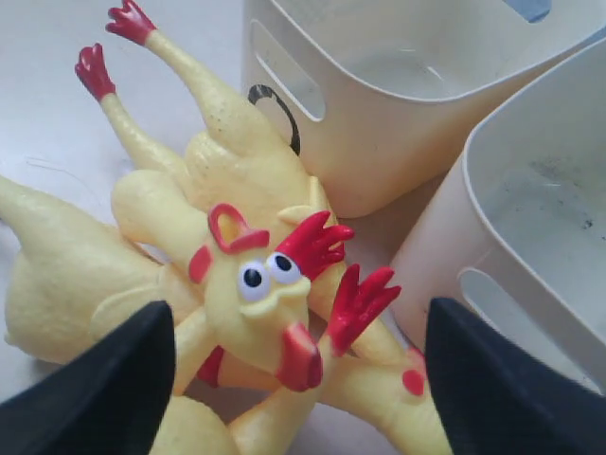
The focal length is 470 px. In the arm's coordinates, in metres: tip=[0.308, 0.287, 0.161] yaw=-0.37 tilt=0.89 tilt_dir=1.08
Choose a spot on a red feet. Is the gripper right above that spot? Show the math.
Red feet: at (91, 70)
Spot straight below the gripper: (278, 365)
Error right in the picture ≈ -0.121 m
Error up in the picture ≈ 0.204 m
Picture right, in the arm's axes = (cos(yaw), sin(yaw)) = (cos(-0.37), sin(-0.37)) = (0.932, -0.362)
Picture up, in the arm's axes = (-sin(yaw), cos(yaw)) = (0.362, 0.932)
Move = error right * picture right + error up * picture up = -0.121 * (0.932, -0.362) + 0.204 * (0.362, 0.932) = (-0.039, 0.234) m
Goal = tip + move = (0.308, 0.287) + (-0.039, 0.234) = (0.269, 0.521) m
Length of the move = sqrt((-0.039)^2 + 0.234^2) = 0.237 m
Lined up (within 0.02 m)? 0.237 >= 0.02, so no
